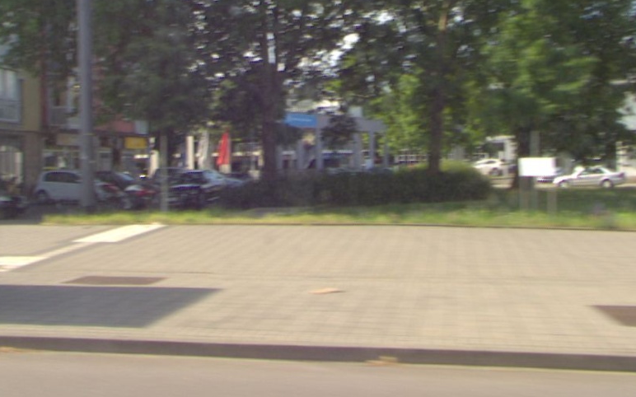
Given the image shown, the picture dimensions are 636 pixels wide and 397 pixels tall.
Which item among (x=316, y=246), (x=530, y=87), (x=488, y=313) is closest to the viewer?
(x=488, y=313)

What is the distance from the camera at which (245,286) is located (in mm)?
10515

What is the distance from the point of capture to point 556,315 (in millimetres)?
8319

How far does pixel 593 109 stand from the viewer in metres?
35.7

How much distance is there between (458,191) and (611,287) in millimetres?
22281

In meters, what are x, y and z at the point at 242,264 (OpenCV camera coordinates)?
(-1.20, 0.99, 12.69)

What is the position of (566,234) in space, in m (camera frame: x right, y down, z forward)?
(4.93, 0.68, 16.78)

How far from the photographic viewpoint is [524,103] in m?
19.4

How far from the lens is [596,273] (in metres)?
11.8

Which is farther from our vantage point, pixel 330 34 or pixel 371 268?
pixel 330 34

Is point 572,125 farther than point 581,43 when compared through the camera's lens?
Yes

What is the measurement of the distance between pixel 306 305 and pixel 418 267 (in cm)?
387

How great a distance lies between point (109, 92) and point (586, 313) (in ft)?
50.5

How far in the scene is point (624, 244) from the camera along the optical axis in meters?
15.3

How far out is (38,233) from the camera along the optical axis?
1729 cm

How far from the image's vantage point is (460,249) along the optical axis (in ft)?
46.8

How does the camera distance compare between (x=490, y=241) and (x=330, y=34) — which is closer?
(x=490, y=241)

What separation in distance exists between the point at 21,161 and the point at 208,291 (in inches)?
1298

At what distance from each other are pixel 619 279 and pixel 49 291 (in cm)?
755

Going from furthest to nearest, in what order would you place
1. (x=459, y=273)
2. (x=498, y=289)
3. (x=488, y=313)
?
(x=459, y=273), (x=498, y=289), (x=488, y=313)

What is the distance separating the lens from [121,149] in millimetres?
51928

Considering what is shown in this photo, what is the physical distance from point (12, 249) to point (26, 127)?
27.5 m

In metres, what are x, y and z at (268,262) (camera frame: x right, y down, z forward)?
(-0.81, 0.97, 12.85)
